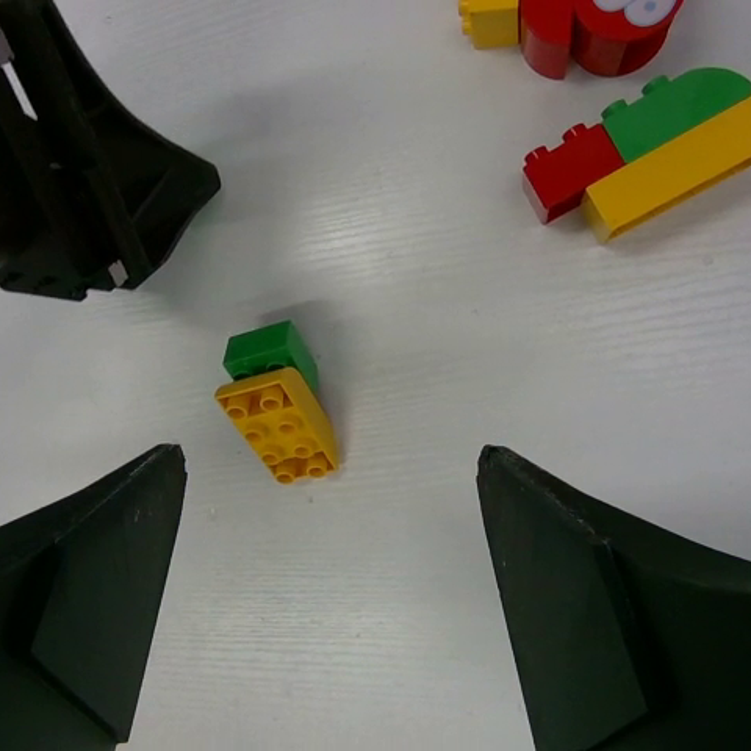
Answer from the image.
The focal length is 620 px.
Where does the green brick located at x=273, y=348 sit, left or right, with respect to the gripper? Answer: left
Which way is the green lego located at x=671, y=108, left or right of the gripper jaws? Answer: right
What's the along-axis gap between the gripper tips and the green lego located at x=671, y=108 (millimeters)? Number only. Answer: 134
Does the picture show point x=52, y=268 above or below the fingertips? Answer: Above.
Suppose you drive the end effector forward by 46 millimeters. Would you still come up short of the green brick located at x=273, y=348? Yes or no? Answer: Yes.
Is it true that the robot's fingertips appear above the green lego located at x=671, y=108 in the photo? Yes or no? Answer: No.
